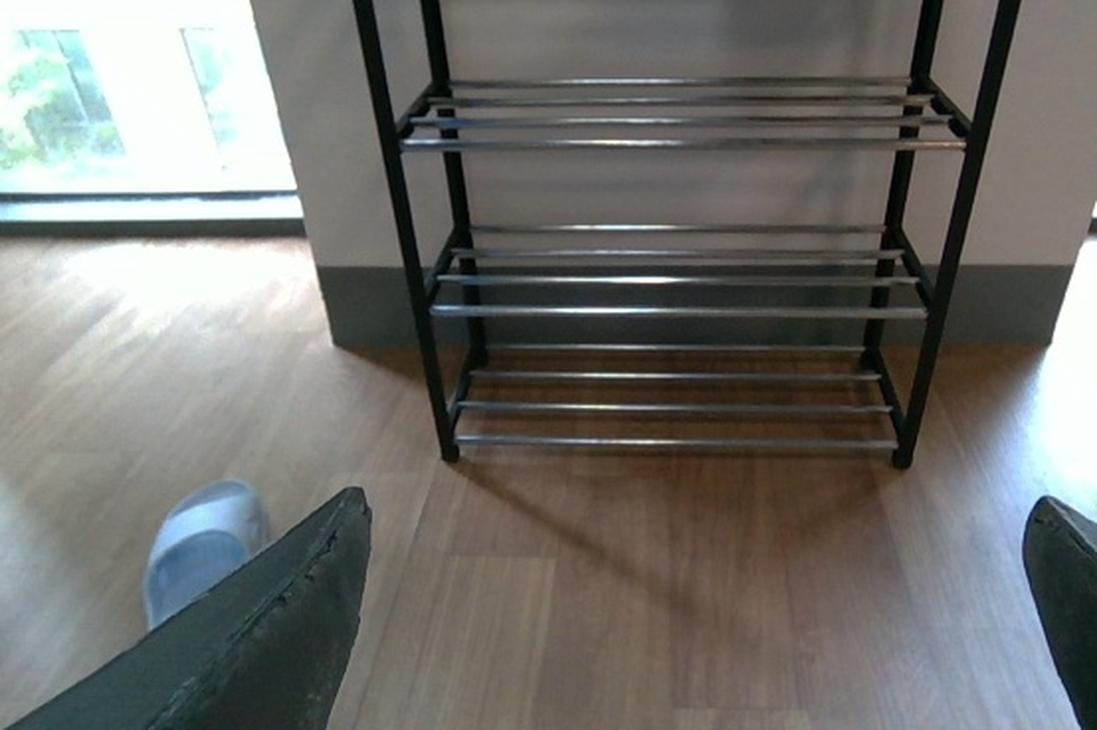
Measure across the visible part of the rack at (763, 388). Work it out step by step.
Physical size ~ 50.1 cm
Opposite edges: (383, 161), (983, 161)
Size in pixels = 983 - 383 = 600 px
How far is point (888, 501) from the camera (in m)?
0.806
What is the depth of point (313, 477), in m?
0.846
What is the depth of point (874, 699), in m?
0.628
